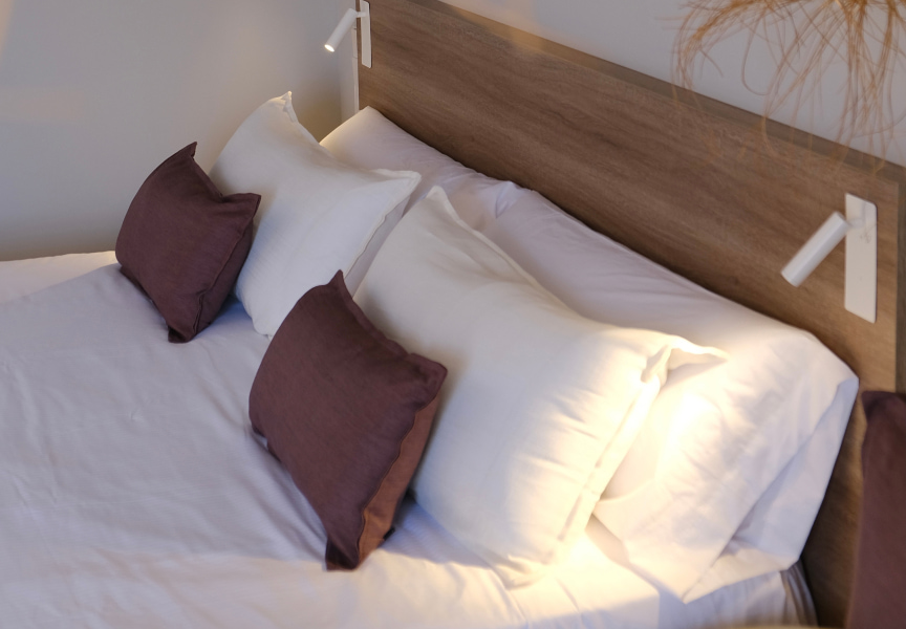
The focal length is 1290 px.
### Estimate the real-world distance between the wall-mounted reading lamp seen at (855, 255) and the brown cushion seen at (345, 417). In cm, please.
83.2

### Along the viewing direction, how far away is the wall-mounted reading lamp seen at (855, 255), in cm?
196.5

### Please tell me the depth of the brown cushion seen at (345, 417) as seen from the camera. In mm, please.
2079

